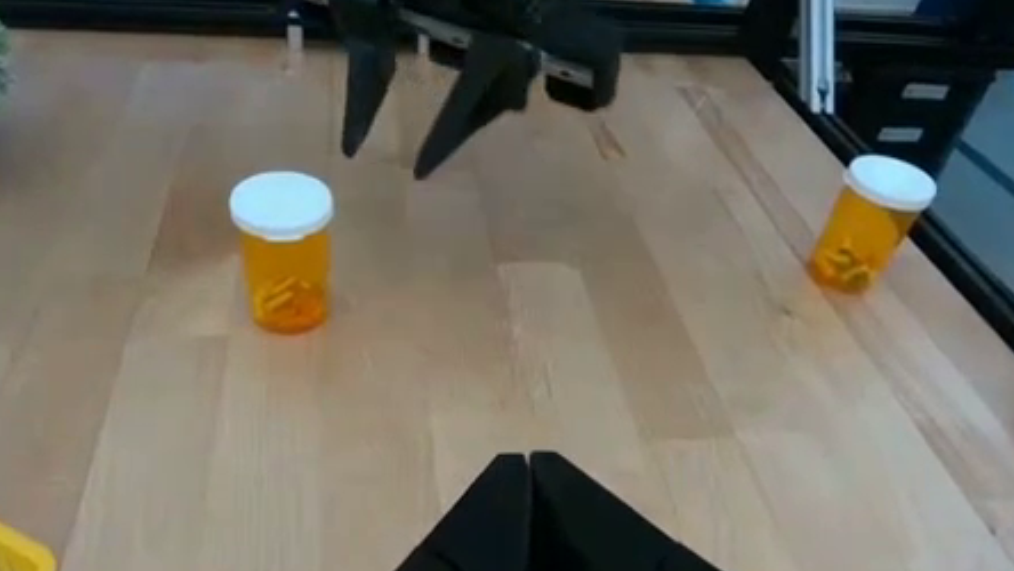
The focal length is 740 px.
Operator: Width across the pill bottle at <279, 204>, please.
Robot: 3.8cm
Operator: Looking at this picture, how long is the pill bottle at <279, 204>?
Robot: 7.5cm
Operator: distance from camera to the pill bottle at <279, 204>?
Robot: 32.5cm
